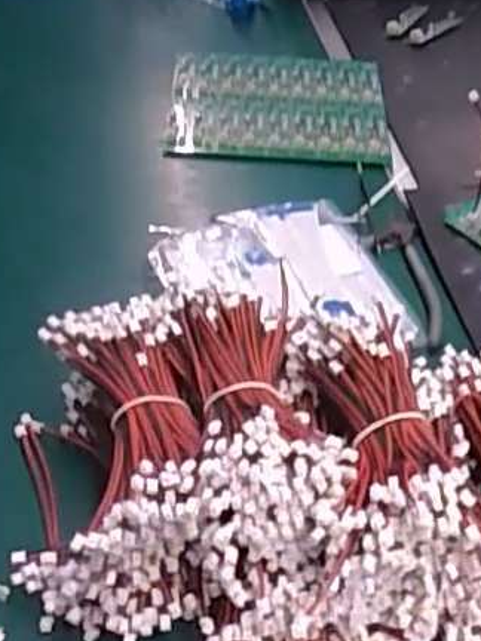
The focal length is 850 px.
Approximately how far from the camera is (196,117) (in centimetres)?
75.4

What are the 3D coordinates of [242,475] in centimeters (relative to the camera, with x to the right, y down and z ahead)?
(0.1, 7.1, 38.7)

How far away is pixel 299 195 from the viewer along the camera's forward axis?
67.7 cm

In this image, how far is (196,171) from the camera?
71.0 centimetres

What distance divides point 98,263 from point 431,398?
0.274 metres

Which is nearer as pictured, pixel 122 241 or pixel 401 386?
pixel 401 386

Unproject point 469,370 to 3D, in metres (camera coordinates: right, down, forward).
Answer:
(0.140, 0.030, 0.506)

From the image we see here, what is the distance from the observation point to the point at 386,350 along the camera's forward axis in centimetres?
44.7

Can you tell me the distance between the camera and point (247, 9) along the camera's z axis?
0.901 m

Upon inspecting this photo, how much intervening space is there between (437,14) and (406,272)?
0.428 m

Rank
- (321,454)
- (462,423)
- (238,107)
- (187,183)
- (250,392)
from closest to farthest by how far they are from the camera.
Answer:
(321,454), (250,392), (462,423), (187,183), (238,107)

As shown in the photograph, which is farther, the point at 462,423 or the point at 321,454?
the point at 462,423

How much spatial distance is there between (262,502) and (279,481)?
0.013m

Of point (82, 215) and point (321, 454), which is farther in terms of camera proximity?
point (82, 215)

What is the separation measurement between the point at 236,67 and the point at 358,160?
17.1 cm

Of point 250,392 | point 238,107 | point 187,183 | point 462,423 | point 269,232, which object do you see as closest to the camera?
point 250,392

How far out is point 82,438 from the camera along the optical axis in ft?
1.663

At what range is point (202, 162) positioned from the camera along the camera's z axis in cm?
71.8

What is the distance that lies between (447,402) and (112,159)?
0.386m

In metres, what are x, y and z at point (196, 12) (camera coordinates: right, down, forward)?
(-0.044, -0.325, 0.921)

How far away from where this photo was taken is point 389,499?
371 mm

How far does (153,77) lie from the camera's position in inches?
32.57

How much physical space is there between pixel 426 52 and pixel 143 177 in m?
0.362
